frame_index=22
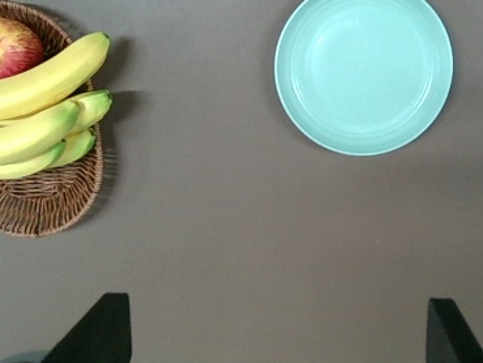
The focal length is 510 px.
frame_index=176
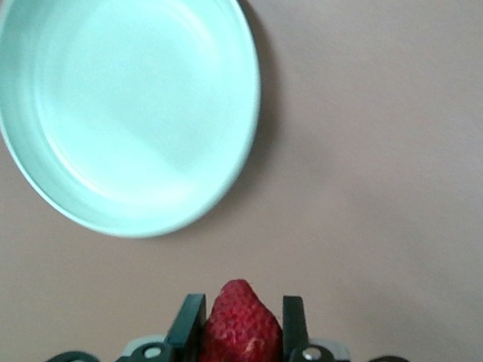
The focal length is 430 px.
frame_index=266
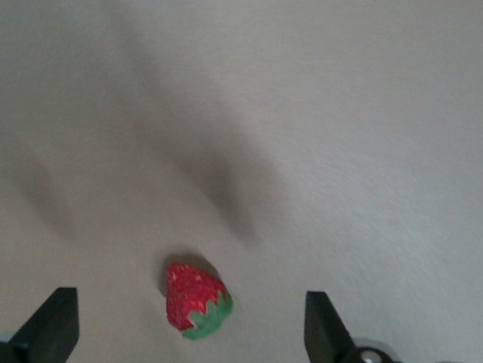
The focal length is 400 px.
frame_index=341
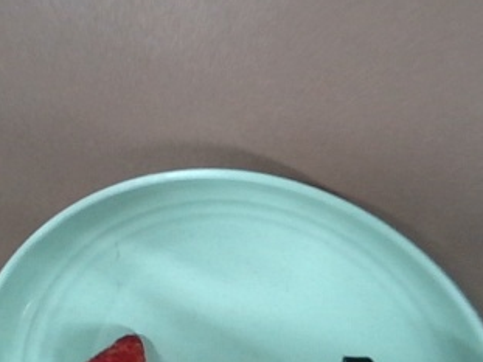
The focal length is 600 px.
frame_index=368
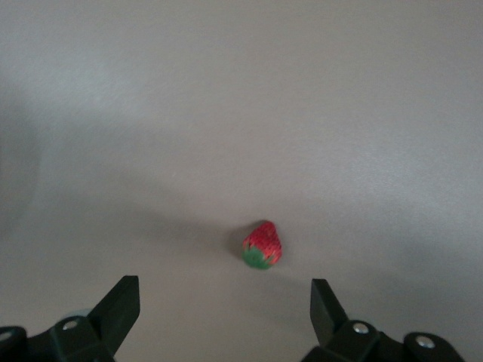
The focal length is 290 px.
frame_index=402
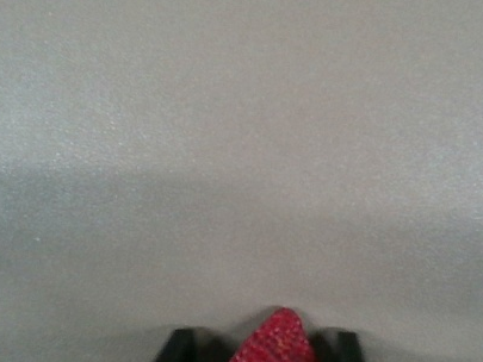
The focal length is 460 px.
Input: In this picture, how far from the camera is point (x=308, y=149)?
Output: roughly 15.3 centimetres
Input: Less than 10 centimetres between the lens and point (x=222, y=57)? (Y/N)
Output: N
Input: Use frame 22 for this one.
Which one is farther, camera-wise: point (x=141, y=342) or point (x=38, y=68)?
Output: point (x=141, y=342)
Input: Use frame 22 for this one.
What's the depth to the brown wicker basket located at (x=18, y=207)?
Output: roughly 67.3 centimetres
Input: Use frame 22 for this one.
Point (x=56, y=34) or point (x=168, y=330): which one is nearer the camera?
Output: point (x=56, y=34)
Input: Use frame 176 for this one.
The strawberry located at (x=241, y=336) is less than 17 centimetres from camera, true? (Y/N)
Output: Y
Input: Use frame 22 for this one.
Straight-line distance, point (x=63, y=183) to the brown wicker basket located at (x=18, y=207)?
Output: roughly 6.5 centimetres
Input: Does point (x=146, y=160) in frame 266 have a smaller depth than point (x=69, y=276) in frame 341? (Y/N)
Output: Y
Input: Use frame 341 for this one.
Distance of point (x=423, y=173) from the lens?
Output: roughly 21.6 centimetres
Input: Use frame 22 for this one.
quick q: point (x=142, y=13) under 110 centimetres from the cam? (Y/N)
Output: Y
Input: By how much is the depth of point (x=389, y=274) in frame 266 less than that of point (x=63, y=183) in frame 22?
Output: 45.2 centimetres
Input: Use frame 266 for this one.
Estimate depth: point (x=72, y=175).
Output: roughly 18.9 centimetres
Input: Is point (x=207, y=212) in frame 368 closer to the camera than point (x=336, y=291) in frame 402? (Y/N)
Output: N
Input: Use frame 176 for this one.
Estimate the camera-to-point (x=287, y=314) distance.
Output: roughly 14.5 centimetres
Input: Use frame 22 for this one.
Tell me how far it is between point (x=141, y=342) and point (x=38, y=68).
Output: roughly 38.3 centimetres
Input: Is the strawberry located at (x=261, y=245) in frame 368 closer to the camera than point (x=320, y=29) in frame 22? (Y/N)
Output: Y
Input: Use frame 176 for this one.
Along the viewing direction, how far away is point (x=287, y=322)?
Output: roughly 13.9 centimetres
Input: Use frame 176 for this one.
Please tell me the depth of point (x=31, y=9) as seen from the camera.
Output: roughly 30.6 centimetres
